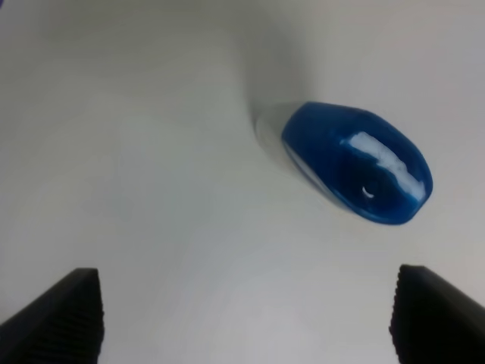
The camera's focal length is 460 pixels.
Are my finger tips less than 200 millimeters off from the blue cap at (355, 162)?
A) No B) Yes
B) Yes
